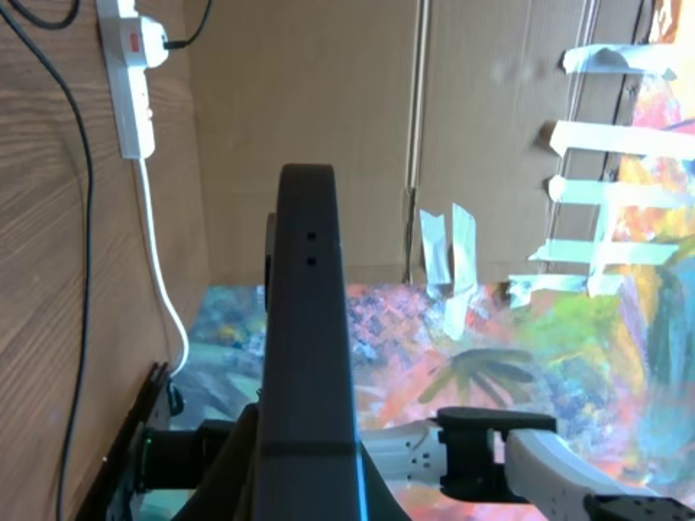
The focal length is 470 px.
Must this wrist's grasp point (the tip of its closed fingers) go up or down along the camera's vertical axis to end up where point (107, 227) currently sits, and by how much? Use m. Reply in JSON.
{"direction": "up", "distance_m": 0.069}

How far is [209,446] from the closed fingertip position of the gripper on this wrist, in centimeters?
42.6

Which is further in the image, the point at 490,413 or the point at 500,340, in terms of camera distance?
the point at 500,340

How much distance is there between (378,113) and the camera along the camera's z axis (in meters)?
0.935

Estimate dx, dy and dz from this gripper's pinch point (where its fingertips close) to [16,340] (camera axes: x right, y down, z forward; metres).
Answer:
(-0.234, 0.026, 0.228)

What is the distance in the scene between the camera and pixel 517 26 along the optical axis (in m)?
0.898

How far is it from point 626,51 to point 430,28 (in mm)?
370

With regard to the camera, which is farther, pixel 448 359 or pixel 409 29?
pixel 448 359

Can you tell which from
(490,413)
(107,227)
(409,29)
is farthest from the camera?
(409,29)

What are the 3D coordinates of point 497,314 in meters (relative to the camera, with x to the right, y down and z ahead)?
(0.352, 0.129, 1.154)

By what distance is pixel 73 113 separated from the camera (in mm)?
412

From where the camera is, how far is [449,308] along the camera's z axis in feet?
3.725

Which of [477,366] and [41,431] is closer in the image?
[41,431]

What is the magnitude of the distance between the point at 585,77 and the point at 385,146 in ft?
1.310

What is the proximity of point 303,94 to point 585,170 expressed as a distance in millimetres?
604

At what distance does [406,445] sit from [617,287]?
2.802 feet

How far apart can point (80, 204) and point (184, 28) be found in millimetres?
531

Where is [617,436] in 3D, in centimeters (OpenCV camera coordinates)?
(71.4, 46.9, 131.5)

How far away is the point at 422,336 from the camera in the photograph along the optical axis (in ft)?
3.794

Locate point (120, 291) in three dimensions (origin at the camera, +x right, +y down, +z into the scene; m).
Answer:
(-0.261, 0.036, 0.518)

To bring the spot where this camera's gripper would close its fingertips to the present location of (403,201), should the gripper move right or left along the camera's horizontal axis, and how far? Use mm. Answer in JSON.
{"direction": "right", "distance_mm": 125}

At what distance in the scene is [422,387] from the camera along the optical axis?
1214 mm

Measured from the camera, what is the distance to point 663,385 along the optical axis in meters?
1.266

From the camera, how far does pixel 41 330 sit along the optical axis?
35.5cm

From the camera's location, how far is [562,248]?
3.581 feet

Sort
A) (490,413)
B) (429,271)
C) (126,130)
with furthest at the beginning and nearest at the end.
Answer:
(429,271), (490,413), (126,130)

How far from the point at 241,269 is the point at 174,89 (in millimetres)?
411
